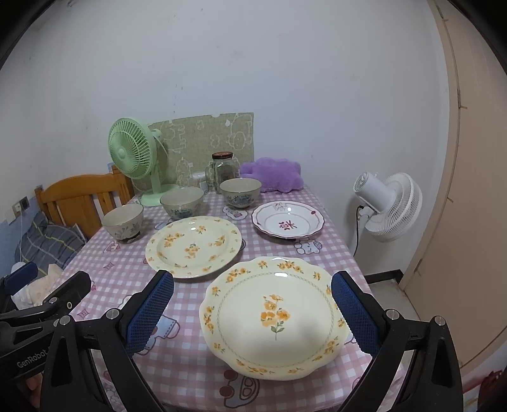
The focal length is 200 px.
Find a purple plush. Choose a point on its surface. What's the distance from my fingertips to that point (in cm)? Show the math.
Where the fingertips would meet: pixel (253, 271), depth ≈ 12.9 cm
Purple plush: pixel (280, 175), depth ≈ 65.3 cm
Ahead = object depth - fingertip depth = 65.3 - 12.9 = 52.4 cm
Right of the fingertips ≈ 9.8 cm
Down from the fingertips ≈ -18.1 cm
Straight-line distance = √(ahead² + right² + down²) = √(52.4² + 9.8² + (-18.1)²) = 56.3 cm
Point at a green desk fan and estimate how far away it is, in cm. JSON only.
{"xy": [131, 142], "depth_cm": 46.6}
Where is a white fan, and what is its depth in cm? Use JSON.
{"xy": [393, 201], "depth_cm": 57.1}
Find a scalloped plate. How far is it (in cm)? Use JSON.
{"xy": [196, 246], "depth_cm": 41.6}
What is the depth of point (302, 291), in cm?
29.6
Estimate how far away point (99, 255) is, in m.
0.383
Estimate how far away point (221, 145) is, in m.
0.700
